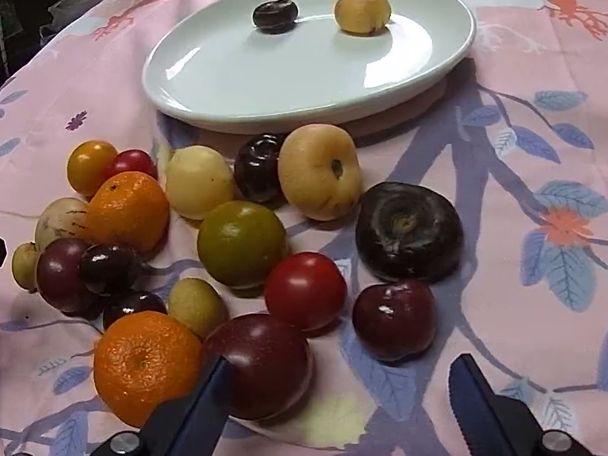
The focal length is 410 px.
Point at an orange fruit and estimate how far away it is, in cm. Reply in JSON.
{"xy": [148, 358], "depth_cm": 12.7}
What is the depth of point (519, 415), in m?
0.082
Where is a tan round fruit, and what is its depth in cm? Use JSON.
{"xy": [320, 174], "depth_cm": 17.6}
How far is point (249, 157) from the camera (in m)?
0.193
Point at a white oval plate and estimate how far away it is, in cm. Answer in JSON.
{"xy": [217, 74], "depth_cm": 28.8}
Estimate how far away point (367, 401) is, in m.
0.148
